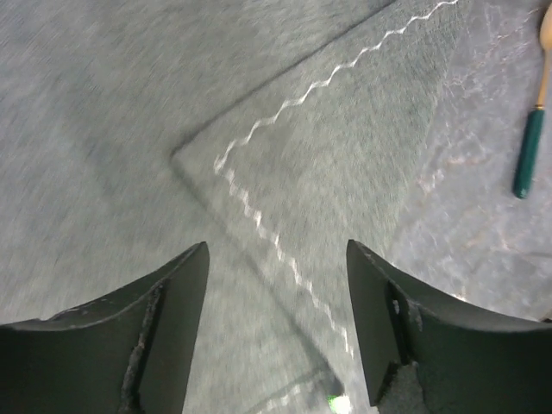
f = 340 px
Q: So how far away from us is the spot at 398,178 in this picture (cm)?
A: ~26.7 centimeters
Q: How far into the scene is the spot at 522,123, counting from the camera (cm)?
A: ~31.9 centimeters
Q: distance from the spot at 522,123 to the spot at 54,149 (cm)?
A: ~37.9 centimeters
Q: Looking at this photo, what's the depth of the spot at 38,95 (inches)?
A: ~6.3 inches
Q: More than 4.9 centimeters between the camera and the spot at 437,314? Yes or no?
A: yes
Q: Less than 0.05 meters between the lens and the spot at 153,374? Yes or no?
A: no
